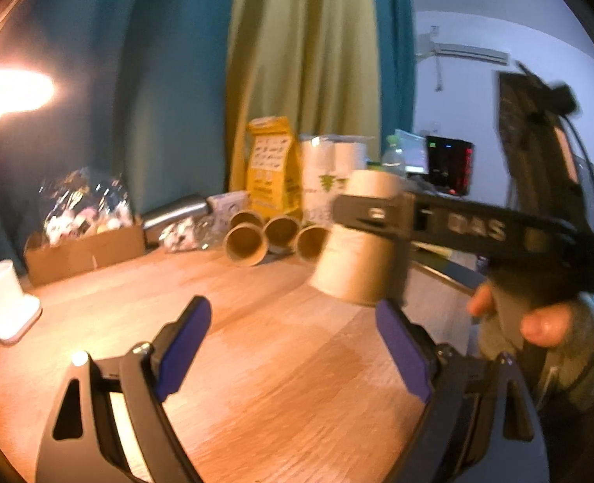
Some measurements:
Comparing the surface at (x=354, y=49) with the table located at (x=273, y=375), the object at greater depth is the surface at (x=354, y=49).
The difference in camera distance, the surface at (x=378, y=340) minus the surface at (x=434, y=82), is -53.6 inches.
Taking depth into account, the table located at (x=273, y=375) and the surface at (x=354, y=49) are 41.5 inches apart.
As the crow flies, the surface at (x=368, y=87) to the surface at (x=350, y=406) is 41.3 inches.
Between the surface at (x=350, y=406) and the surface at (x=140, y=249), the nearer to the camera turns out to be the surface at (x=350, y=406).
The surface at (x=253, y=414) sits 6.0 inches from the camera.
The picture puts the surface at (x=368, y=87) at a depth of 32.2 inches.
